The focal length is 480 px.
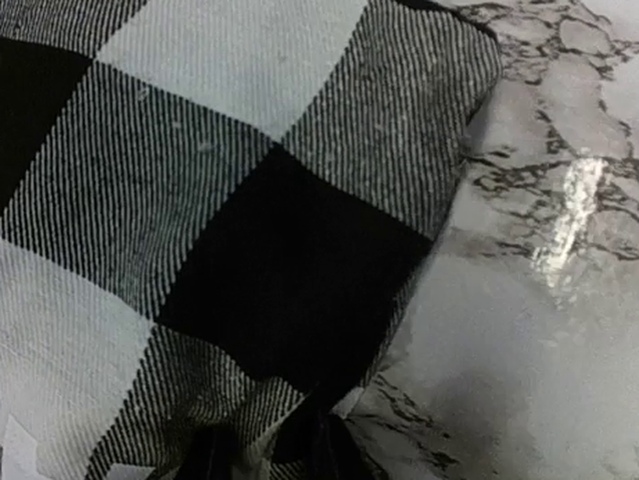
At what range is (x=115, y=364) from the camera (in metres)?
0.07

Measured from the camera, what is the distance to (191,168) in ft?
0.26

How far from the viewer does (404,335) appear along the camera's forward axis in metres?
0.10

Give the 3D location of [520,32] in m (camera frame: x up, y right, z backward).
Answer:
(0.046, 0.048, -0.097)

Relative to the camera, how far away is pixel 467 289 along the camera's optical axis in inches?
3.76

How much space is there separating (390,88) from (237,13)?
33 mm

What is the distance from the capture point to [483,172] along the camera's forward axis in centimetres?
9.7

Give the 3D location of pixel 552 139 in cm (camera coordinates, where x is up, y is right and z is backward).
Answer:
(2.0, 5.0, -9.2)

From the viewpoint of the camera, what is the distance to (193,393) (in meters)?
0.08

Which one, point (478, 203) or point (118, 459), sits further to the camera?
point (478, 203)

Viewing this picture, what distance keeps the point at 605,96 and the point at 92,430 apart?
0.12 m

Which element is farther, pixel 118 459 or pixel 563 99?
pixel 563 99

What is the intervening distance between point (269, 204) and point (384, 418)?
5.2 cm

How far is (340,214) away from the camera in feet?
0.28

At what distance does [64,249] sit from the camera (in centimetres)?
7.4

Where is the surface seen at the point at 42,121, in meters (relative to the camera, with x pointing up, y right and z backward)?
(0.022, -0.052, -0.077)

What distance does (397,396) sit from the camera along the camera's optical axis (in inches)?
3.83

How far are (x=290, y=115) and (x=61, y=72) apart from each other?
0.151 ft

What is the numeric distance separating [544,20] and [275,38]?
63 mm

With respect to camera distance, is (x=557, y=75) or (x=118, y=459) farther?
(x=557, y=75)

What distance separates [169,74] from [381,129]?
4.1 centimetres
